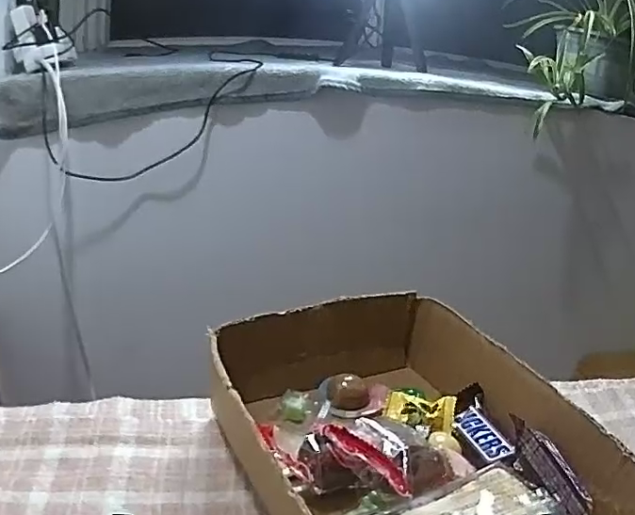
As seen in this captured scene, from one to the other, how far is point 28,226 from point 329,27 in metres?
1.01

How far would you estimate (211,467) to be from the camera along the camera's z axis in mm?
332

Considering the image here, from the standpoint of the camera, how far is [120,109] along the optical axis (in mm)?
687

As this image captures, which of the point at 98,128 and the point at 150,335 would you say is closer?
the point at 98,128

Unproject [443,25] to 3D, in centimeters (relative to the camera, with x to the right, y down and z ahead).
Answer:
(32.9, -64.1, 146.5)

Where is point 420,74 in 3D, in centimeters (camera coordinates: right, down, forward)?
(13.6, -25.2, 75.5)

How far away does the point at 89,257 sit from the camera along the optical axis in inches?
29.65

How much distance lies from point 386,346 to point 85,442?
22.8 centimetres

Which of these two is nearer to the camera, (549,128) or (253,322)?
(253,322)

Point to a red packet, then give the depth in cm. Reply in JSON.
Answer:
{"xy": [356, 456], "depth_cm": 27.9}

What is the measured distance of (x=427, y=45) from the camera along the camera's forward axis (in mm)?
1487

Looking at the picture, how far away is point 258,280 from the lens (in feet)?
2.65

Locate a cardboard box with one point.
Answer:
[252,420]

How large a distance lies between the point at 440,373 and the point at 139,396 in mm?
577

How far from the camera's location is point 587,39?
27.93 inches

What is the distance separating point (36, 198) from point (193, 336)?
302 mm

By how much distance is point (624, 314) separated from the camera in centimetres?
94.9

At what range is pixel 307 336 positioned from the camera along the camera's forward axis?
0.40 m

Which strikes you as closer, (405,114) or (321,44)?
(405,114)
